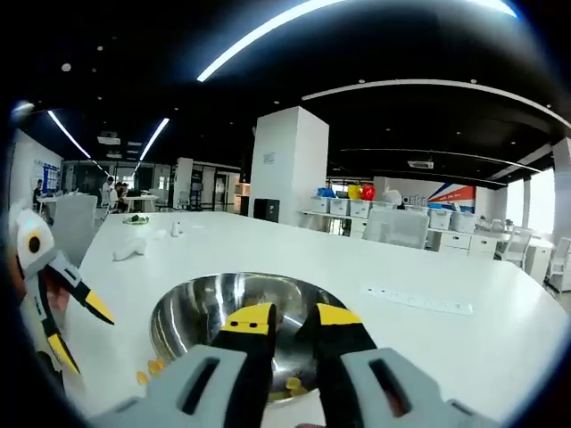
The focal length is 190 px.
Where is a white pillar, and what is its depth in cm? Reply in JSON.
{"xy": [292, 137], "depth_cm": 284.7}
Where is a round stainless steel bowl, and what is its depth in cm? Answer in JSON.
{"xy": [189, 316], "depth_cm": 16.8}
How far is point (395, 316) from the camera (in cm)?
28.7
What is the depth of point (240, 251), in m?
0.64
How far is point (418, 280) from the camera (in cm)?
44.3
